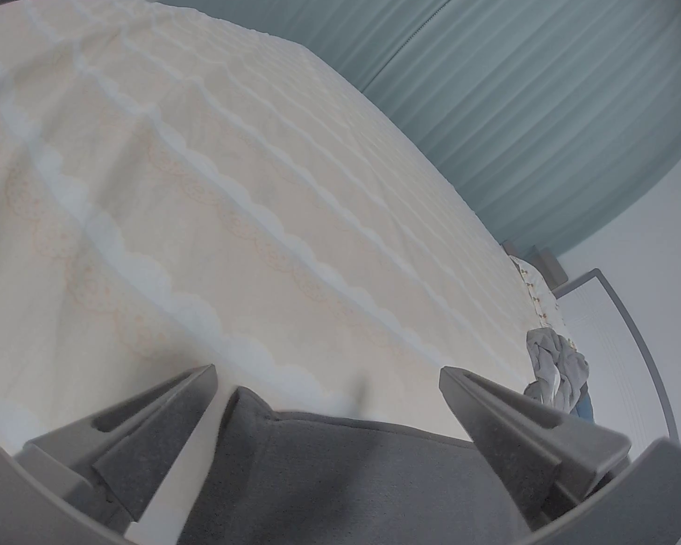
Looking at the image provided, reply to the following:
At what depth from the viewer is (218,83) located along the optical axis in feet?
0.620

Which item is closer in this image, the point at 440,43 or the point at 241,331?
the point at 241,331

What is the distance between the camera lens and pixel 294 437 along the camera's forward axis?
0.299ft

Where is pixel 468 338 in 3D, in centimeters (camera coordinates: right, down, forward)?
(15.2, 8.0, 26.8)

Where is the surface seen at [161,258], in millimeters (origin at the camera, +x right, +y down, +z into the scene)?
(-80, -5, 93)

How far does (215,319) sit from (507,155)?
1.645 metres

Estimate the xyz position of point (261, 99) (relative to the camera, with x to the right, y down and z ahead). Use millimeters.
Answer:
(-89, -199, 230)

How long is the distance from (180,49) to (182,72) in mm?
77

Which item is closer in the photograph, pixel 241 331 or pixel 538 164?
pixel 241 331

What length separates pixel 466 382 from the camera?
0.080 metres

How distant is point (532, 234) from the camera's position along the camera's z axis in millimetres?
1456

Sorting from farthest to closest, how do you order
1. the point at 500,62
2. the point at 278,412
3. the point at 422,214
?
the point at 500,62
the point at 422,214
the point at 278,412

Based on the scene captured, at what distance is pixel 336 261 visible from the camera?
0.176m

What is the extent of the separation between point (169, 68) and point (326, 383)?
29.7cm

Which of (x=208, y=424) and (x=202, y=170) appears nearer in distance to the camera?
(x=208, y=424)

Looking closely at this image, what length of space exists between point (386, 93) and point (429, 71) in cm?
25.7

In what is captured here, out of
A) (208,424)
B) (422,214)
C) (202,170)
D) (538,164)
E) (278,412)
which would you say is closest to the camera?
(208,424)

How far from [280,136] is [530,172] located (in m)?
1.650

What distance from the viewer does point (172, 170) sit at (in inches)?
4.48

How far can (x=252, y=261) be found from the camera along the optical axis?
0.127 m

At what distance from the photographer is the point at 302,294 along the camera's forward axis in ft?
0.458

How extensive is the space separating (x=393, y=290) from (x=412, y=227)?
14.6cm

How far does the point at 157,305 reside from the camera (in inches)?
3.30
